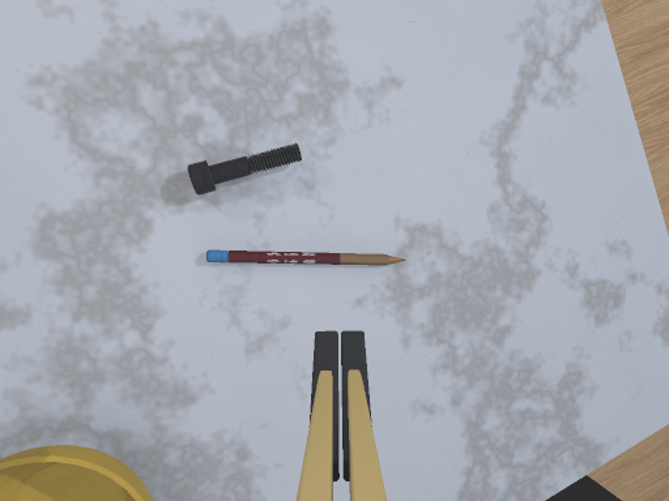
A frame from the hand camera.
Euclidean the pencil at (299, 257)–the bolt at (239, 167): 0.066 m
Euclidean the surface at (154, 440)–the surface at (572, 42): 0.397 m
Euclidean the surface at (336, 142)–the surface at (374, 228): 0.062 m
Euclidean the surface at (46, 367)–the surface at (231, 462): 0.127 m
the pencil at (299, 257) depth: 0.270 m
